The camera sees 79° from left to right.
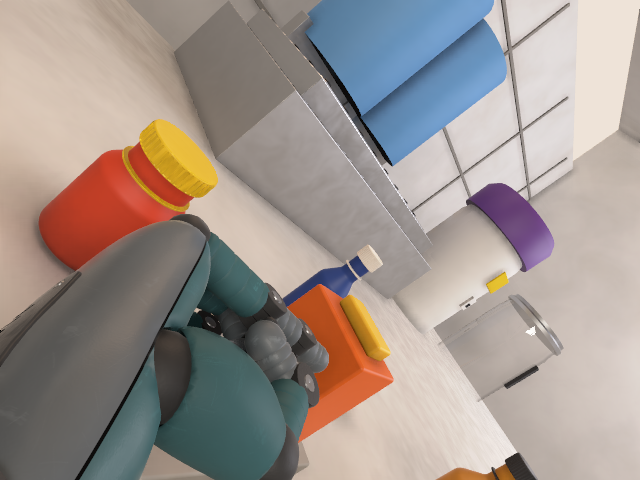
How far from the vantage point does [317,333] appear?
226mm

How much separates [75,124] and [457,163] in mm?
2133

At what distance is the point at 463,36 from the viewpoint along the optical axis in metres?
1.09

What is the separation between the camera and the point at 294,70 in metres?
0.74

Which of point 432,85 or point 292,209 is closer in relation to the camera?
point 292,209

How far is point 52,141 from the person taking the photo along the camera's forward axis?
318 millimetres

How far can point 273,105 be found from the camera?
0.65 metres

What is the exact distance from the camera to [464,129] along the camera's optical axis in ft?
6.72

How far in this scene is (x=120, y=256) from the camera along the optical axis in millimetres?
105

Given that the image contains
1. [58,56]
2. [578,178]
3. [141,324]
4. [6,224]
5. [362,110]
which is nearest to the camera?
[141,324]

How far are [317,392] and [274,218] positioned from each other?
61.5 cm

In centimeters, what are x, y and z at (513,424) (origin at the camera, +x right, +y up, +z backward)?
(117.1, -111.6, -236.5)

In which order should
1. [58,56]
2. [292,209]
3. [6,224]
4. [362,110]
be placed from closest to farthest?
[6,224]
[58,56]
[292,209]
[362,110]

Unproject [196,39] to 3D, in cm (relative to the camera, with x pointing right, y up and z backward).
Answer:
(-28.7, 46.6, -90.8)

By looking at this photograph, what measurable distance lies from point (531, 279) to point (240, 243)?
2633 millimetres

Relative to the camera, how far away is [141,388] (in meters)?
0.08

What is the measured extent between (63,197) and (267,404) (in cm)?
21.2

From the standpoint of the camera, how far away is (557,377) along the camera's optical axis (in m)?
2.35

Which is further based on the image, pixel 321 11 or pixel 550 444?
pixel 550 444

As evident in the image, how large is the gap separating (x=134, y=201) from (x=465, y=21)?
1031 millimetres

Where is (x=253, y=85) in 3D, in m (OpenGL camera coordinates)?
(-0.120, 0.280, -0.708)

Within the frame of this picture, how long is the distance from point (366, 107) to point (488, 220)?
65.2 cm

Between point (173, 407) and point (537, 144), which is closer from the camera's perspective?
point (173, 407)
